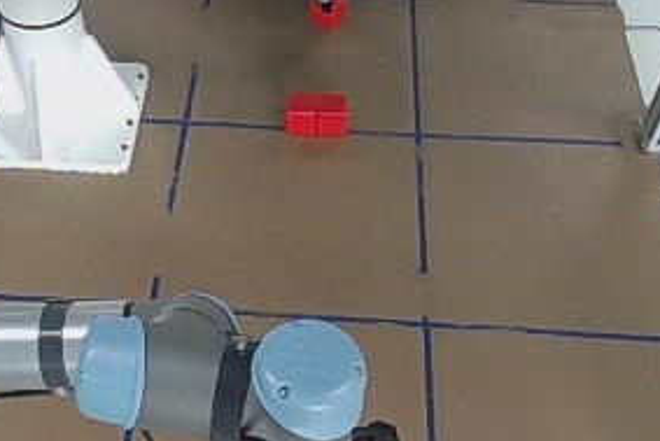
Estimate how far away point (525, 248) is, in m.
1.320
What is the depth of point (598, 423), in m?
1.146
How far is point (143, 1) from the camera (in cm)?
169.1
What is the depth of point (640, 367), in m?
1.196
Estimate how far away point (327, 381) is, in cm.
54.8
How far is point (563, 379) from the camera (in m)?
1.190
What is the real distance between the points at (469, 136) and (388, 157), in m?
0.150
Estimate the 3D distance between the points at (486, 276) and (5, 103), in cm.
85.0
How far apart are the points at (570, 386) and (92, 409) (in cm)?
80.3
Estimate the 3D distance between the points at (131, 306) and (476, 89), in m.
1.036
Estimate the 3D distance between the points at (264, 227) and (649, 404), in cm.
61.0
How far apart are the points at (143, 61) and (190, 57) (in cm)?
8.7
